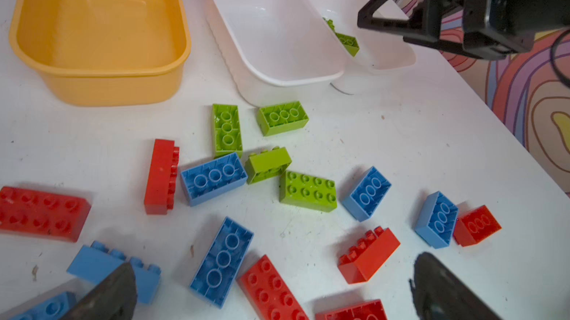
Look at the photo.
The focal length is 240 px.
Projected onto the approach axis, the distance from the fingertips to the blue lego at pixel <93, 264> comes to 0.065 meters.
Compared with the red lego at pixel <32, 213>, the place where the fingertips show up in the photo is lower.
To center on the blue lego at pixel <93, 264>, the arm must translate left.
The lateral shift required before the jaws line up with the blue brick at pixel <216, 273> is 0.031 meters to the left.
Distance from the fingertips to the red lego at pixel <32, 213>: 0.211 meters.
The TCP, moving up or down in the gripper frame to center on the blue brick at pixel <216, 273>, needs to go 0.109 meters down.
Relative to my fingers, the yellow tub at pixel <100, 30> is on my left.
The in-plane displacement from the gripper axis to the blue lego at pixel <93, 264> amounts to 0.120 meters to the left and 0.074 meters down.
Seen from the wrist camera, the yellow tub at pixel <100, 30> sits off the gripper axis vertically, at 0.062 meters up.
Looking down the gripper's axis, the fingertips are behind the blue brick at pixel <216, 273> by 0.082 meters.
